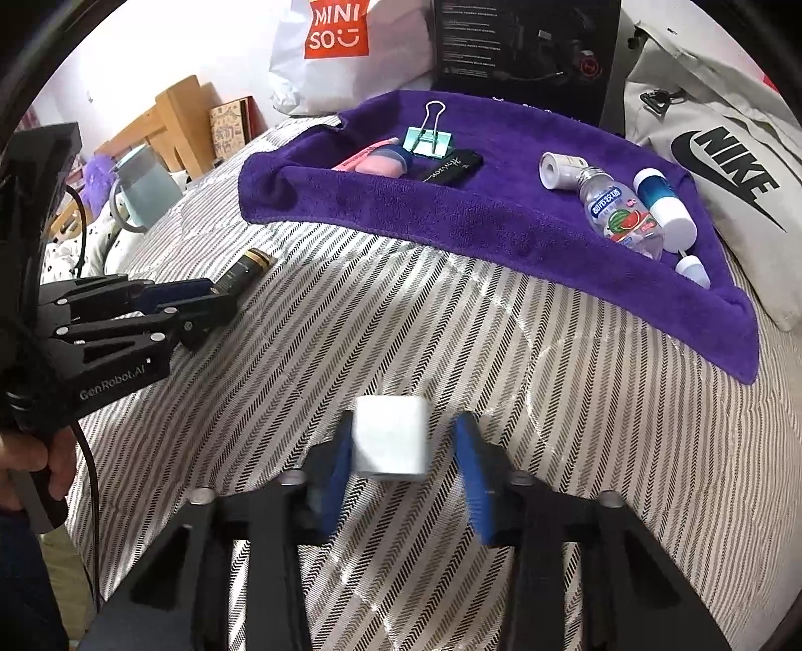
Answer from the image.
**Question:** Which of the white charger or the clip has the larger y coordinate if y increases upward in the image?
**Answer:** the clip

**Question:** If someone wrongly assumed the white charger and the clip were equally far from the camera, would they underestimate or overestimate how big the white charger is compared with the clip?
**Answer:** overestimate

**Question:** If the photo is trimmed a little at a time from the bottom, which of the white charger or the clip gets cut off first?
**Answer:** the white charger

